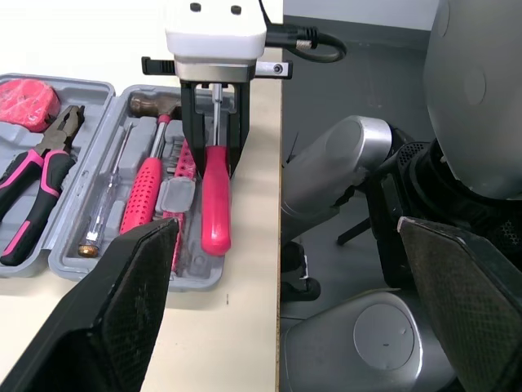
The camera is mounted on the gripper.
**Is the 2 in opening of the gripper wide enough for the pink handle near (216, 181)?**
yes

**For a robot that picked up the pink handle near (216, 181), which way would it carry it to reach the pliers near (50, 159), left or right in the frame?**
left

